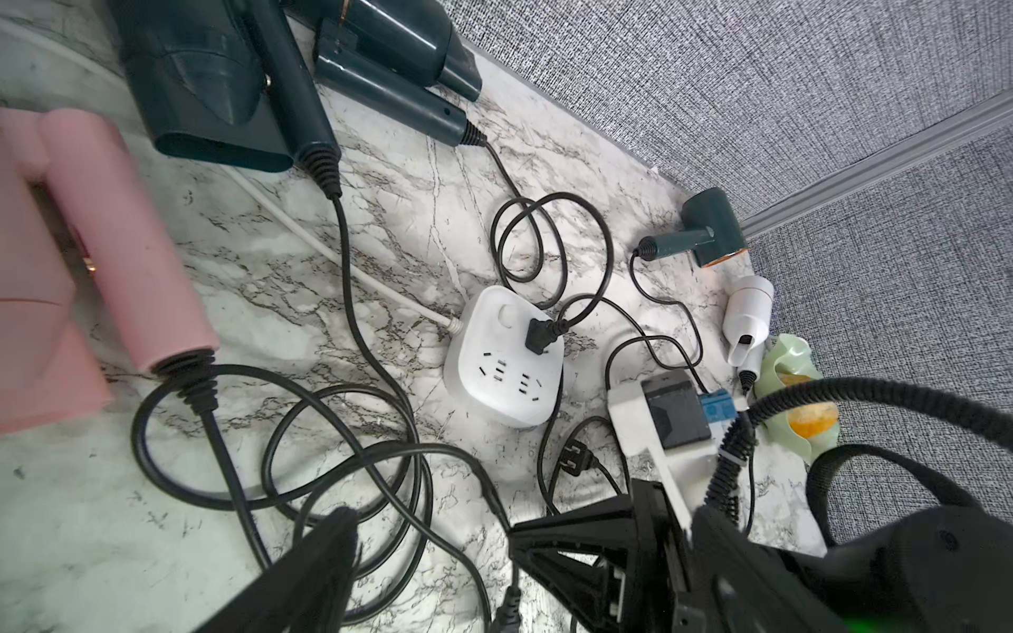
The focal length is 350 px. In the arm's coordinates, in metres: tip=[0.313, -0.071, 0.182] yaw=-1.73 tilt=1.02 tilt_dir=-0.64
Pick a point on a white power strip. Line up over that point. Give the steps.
White power strip: pixel (501, 379)
Spot straight below the gripper: (354, 495)
Error right in the image ≈ 0.088 m
Error up in the image ≈ 0.076 m
Image right, in the arm's axes = (cos(yaw), sin(yaw)) = (cos(-1.73), sin(-1.73)) = (-0.159, -0.987)
Image up, in the arm's axes = (-sin(yaw), cos(yaw)) = (0.987, -0.159)
Move = error right · image right + error up · image up = 0.088 · (-0.159, -0.987) + 0.076 · (0.987, -0.159) = (0.061, -0.099) m
Goal = tip + move = (0.313, -0.071) + (0.061, -0.099) = (0.374, -0.170) m
Length of the move = √(0.061² + (-0.099)²) = 0.116 m
Lined up to begin with (within 0.02 m)? 0.116 ≥ 0.02, so no
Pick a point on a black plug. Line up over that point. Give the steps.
Black plug: pixel (578, 460)
Spot straight below the gripper: (354, 495)
Error right in the image ≈ 0.177 m
Error up in the image ≈ 0.022 m
Image right, in the arm's axes = (cos(yaw), sin(yaw)) = (cos(-1.73), sin(-1.73)) = (-0.159, -0.987)
Image up, in the arm's axes = (-sin(yaw), cos(yaw)) = (0.987, -0.159)
Move = error right · image right + error up · image up = 0.177 · (-0.159, -0.987) + 0.022 · (0.987, -0.159) = (-0.006, -0.178) m
Goal = tip + move = (0.313, -0.071) + (-0.006, -0.178) = (0.307, -0.249) m
Length of the move = √((-0.006)² + (-0.178)²) = 0.178 m
Lined up to begin with (within 0.02 m)? 0.178 ≥ 0.02, so no
